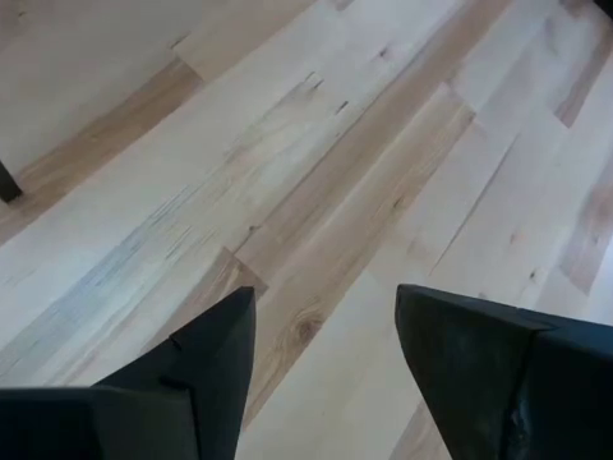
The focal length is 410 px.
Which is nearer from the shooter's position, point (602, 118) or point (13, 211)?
point (13, 211)

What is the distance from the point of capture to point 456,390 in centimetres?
7.7

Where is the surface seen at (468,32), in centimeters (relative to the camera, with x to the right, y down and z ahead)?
(16.5, -20.2, 42.8)

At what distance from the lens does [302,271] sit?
0.940ft

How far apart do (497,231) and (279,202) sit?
0.196 metres

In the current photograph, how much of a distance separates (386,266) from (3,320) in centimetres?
24.5

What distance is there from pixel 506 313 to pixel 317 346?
0.210m

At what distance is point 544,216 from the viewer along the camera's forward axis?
387 millimetres

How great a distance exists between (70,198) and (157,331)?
98 millimetres

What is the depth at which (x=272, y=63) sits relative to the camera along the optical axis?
331 millimetres

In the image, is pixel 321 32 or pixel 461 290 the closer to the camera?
pixel 461 290

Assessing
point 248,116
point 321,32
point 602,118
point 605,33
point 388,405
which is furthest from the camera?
point 605,33

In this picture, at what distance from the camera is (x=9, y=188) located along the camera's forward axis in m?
0.224

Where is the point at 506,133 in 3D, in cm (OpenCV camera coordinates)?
(19.1, -9.2, 40.2)

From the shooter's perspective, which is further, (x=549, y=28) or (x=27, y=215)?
(x=549, y=28)

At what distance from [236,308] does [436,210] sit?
28.5 centimetres

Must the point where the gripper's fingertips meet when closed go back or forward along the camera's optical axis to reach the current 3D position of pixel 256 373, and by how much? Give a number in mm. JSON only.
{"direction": "forward", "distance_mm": 145}

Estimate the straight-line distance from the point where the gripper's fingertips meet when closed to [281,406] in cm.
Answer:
17.1

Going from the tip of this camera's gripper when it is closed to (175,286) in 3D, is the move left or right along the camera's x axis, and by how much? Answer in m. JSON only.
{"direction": "left", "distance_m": 0.087}

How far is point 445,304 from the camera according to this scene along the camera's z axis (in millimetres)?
85

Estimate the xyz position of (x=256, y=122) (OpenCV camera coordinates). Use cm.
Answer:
(-3.8, -8.1, 31.0)

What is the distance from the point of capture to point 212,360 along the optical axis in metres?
0.066

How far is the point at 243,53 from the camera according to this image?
1.064ft

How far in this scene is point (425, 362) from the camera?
0.090m

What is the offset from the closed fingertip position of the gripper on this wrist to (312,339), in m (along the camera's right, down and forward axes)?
(-0.001, 0.053, 0.165)

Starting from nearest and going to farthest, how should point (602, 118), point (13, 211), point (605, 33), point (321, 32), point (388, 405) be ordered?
point (13, 211), point (388, 405), point (321, 32), point (602, 118), point (605, 33)

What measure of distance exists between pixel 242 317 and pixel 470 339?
1.72 inches
